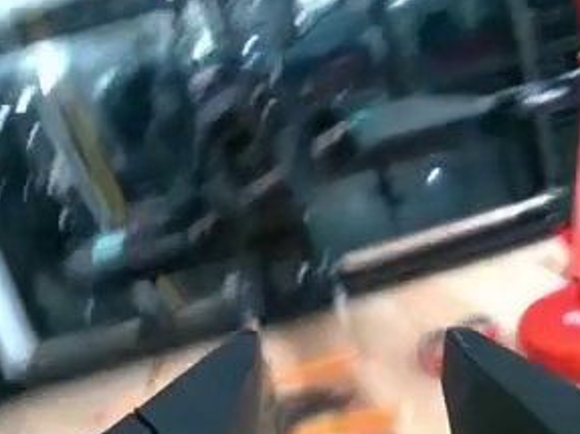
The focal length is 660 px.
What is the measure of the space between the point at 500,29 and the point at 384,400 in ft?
12.056

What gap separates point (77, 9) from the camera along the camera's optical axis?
3.608m

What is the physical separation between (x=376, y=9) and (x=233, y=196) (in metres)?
3.355

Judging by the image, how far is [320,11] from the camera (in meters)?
3.677

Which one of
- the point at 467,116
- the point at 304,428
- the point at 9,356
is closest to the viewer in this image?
the point at 304,428

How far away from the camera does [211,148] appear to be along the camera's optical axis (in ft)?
2.006

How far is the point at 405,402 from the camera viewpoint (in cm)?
51.1

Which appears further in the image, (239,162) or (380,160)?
(380,160)

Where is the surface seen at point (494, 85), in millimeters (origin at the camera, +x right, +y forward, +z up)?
(1187, 3820, 760)

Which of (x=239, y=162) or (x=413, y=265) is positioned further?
(x=413, y=265)

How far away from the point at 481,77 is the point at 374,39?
0.673 m

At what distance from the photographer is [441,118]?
3.627ft

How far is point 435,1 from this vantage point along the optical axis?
3.746 meters

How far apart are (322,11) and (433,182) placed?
121.7cm

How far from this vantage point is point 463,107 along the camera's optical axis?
1135mm

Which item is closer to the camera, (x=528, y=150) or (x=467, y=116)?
(x=467, y=116)

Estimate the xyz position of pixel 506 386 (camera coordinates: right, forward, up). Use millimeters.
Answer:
(27, 81, -21)

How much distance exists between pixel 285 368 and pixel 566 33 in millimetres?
3756

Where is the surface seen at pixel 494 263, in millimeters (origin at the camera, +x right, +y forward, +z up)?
(239, 761, -55)

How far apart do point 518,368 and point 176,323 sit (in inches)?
27.96

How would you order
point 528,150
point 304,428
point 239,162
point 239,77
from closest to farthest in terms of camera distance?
1. point 304,428
2. point 239,162
3. point 239,77
4. point 528,150

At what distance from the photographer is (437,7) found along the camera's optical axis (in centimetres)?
375.2

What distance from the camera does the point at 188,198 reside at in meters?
0.604
